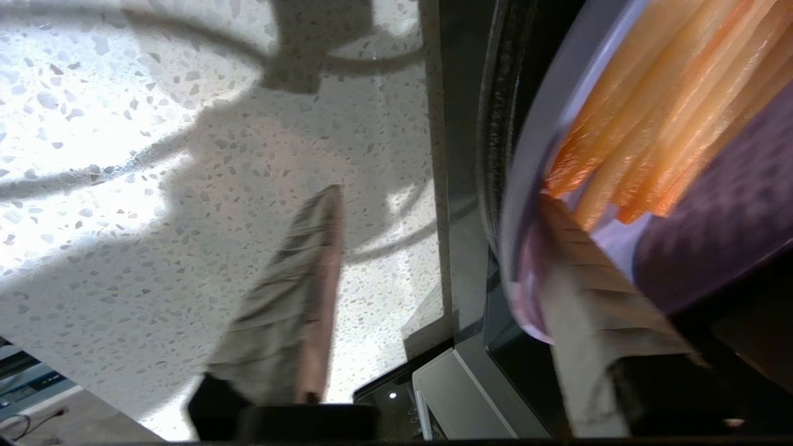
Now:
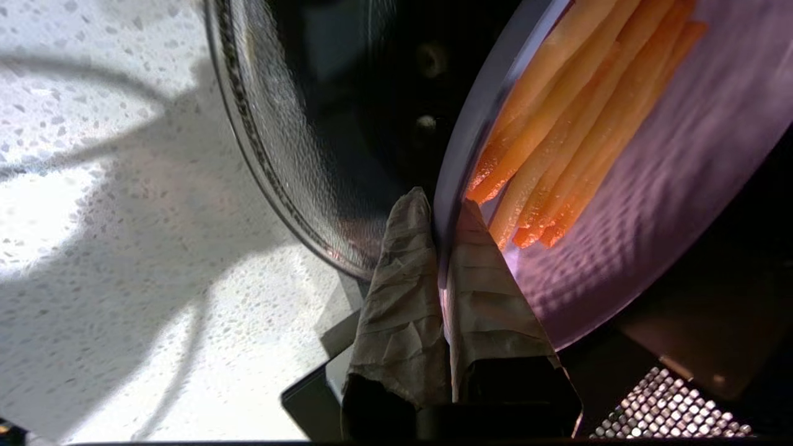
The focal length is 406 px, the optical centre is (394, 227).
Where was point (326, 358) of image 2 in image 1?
[405, 359]
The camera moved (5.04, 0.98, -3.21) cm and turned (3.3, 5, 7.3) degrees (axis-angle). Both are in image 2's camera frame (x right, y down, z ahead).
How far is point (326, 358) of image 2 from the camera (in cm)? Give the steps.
In image 1: (405, 359)
Lens distortion: small
Corrected for the turn = (405, 359) rotated by (-3.3, -5, -7.3) degrees = (388, 385)
Parallax in x = 388 − 326 = 62 px
Pixels from centre = 388 − 394 = -6 px
Depth = (focal length × move right − pixels from centre × move ahead) / parallax = (406 × 5.04 − (-6) × (-3.21)) / 62 = (2046.24 − 19.26) / 62 = 2026.98 / 62 = 32.7 cm
